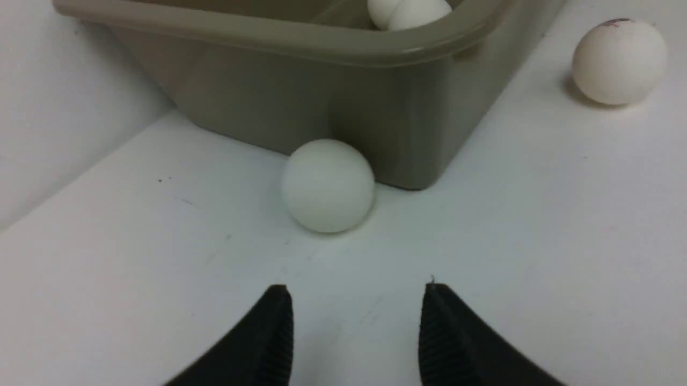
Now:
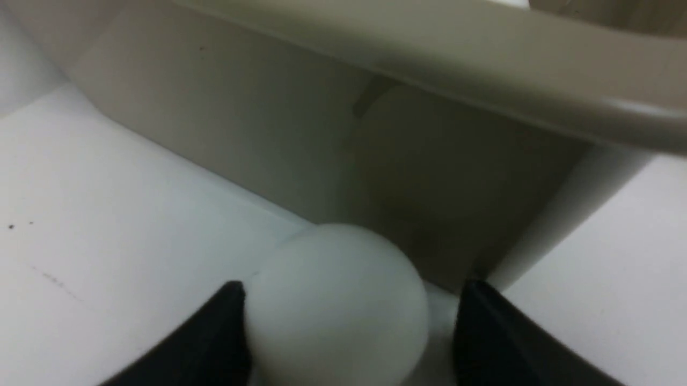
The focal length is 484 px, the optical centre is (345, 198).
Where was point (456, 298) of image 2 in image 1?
[399, 187]
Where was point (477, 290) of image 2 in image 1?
on the gripper
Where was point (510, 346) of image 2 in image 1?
on the gripper
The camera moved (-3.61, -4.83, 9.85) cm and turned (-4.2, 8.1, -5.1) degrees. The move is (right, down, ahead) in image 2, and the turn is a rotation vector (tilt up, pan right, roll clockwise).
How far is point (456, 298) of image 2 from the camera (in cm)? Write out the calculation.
Same point in image 1: (399, 187)
Lens distortion: small
With the camera's turn undone = (399, 187) rotated by (4.2, -8.1, 5.1) degrees = (333, 153)
Parallax in y = 153 − 298 = -145 px
Pixels from centre = 153 − 198 = -45 px
Depth = (focal length × move down − pixels from centre × move ahead) ÷ parallax = (484 × (-4.83) − (-45) × 9.85) ÷ (-145) = (-2337.72 − (-443.25)) ÷ (-145) = -1894.47 ÷ (-145) = 13.1 cm
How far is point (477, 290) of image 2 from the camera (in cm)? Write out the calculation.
Same point in image 1: it moves with the camera, so can't triangulate
Depth by eye ≈ 10.9 cm
